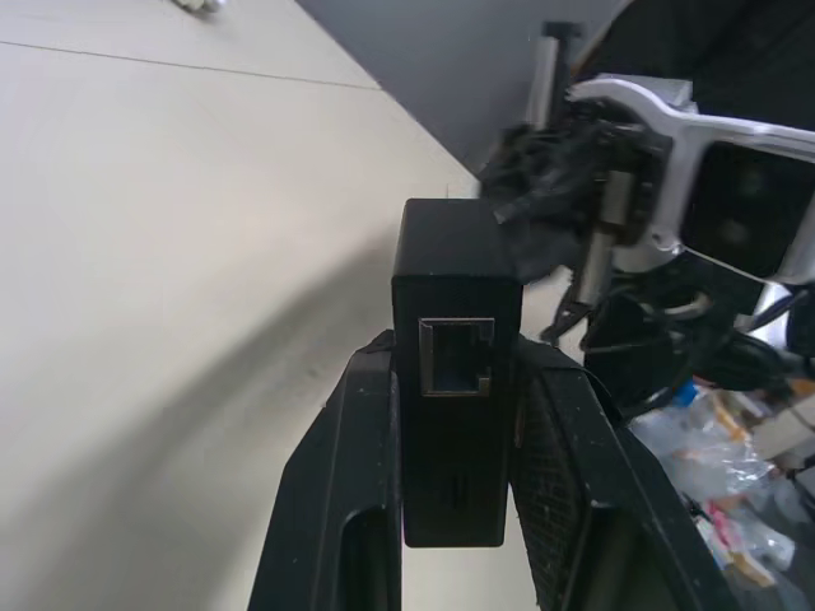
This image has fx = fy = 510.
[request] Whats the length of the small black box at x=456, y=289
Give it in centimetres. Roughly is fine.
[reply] 7 cm
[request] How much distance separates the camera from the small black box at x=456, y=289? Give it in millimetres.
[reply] 77 mm
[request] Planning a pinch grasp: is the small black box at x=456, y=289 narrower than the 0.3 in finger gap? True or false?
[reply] false
